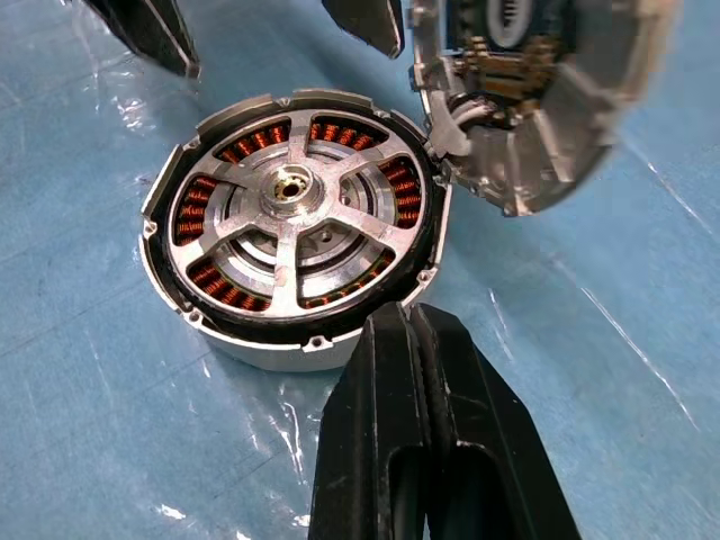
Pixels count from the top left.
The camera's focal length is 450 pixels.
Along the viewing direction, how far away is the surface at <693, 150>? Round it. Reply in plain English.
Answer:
The distance from the camera to the surface at <693, 150> is 21 cm.
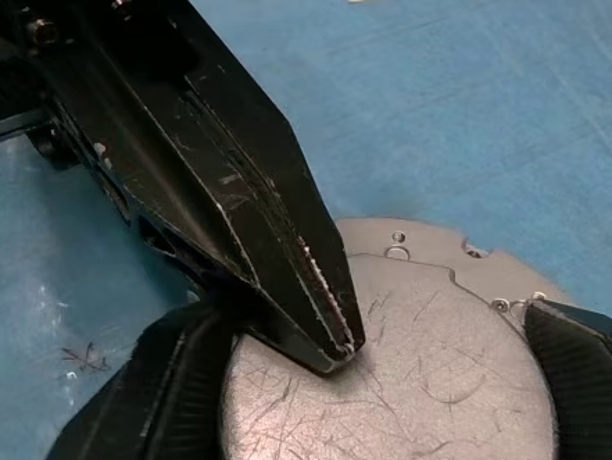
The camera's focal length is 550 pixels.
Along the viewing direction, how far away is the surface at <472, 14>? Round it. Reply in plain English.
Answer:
The distance from the camera to the surface at <472, 14> is 24 cm.
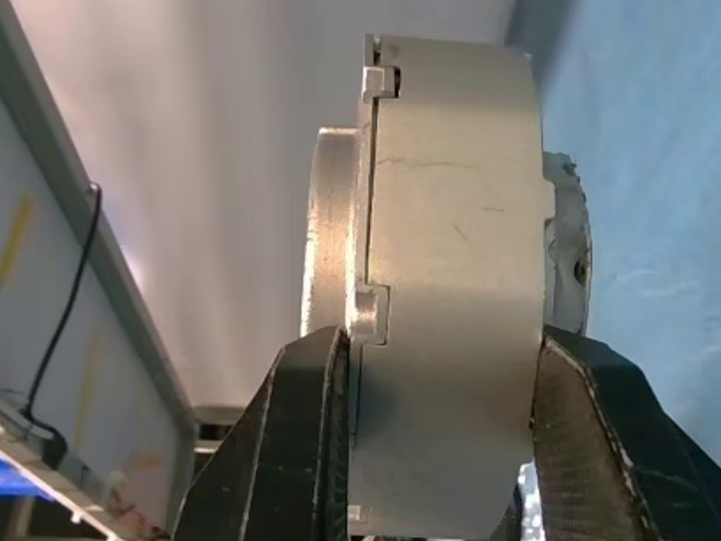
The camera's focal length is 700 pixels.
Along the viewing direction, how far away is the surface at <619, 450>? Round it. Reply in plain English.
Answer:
The distance from the camera to the surface at <619, 450> is 7 cm.
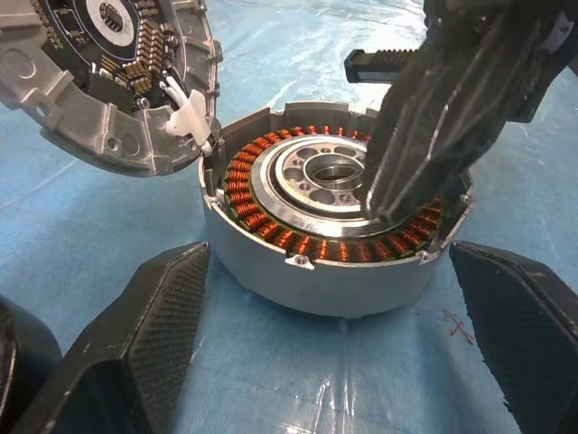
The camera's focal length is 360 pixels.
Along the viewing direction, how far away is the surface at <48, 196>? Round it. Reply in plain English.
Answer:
The distance from the camera to the surface at <48, 196> is 16 cm.
